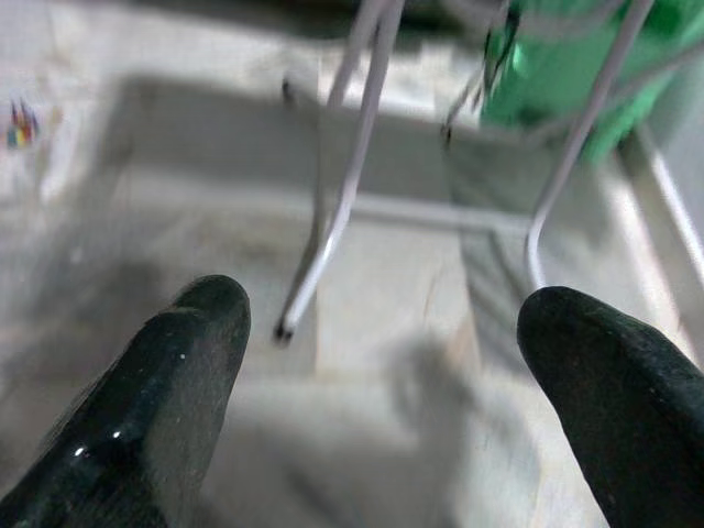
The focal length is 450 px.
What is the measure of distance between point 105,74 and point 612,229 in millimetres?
1129

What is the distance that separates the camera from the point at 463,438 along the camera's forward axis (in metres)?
0.712

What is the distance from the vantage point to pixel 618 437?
0.229 feet

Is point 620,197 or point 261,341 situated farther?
point 620,197

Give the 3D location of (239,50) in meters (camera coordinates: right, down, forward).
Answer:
(-0.260, -0.468, 0.988)

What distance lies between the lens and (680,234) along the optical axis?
959mm

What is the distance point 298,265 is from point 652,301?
73.1cm

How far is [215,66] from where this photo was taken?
0.956 m

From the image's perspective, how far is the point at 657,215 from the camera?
3.376 feet

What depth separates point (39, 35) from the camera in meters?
0.908

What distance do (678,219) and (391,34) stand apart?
81.9 cm

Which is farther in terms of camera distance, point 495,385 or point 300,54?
point 300,54

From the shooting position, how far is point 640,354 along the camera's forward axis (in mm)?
67

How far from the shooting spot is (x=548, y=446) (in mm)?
730

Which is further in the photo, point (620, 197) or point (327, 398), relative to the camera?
point (620, 197)

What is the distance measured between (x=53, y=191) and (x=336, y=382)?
607 millimetres

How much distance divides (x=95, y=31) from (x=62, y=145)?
289 millimetres

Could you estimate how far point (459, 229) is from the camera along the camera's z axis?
2.912ft

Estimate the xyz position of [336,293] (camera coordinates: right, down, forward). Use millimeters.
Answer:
(-36, 56, 788)

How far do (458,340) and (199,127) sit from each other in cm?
64.7

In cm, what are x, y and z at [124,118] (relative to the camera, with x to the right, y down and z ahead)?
(-45.4, -27.9, 87.1)
